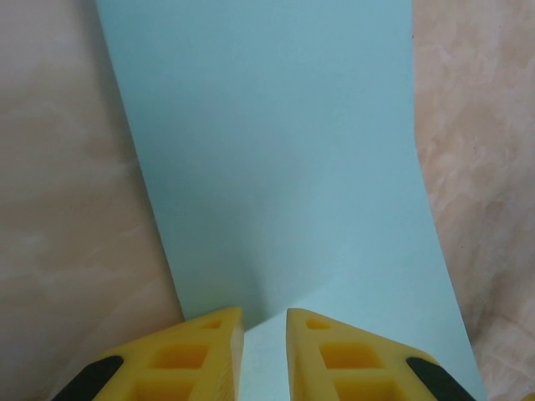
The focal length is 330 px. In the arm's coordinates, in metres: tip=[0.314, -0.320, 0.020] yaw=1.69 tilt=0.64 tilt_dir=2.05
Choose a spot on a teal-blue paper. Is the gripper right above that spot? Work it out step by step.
Teal-blue paper: pixel (270, 110)
Where the gripper would land: (258, 317)
Gap right in the image ~ 0.004 m
Gap up in the image ~ 0.058 m
Image right, in the arm's axes = (cos(yaw), sin(yaw)) = (cos(1.69), sin(1.69)) = (-0.119, 0.993)
Image up, in the arm's axes = (-sin(yaw), cos(yaw)) = (-0.993, -0.119)
Move = gap right * image right + gap up * image up = 0.004 * (-0.119, 0.993) + 0.058 * (-0.993, -0.119) = (-0.058, -0.003) m
Goal = tip + move = (0.314, -0.320) + (-0.058, -0.003) = (0.256, -0.323) m
Length of the move = sqrt((-0.058)**2 + (-0.003)**2) = 0.058 m
Lined up (within 0.02 m)? 0.058 >= 0.02, so no
